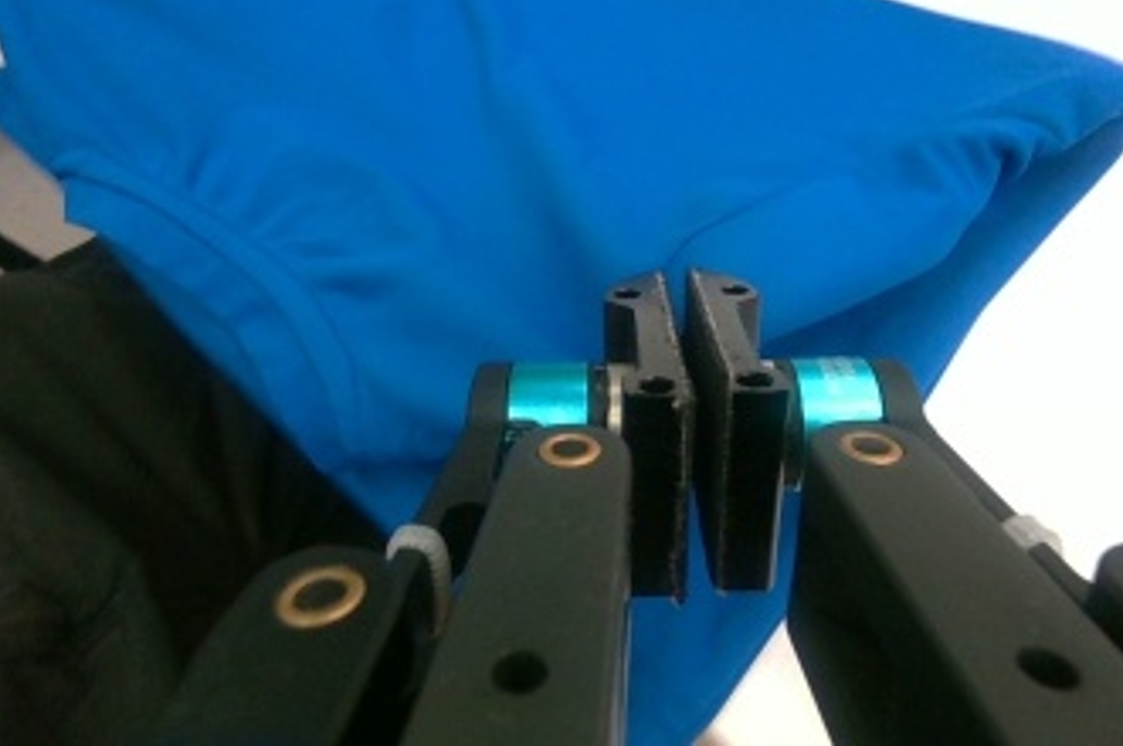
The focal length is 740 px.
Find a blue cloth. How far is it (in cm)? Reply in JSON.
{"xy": [388, 133], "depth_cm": 21.1}
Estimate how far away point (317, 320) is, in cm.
18.3
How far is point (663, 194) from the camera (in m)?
0.197
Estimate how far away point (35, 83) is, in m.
0.228
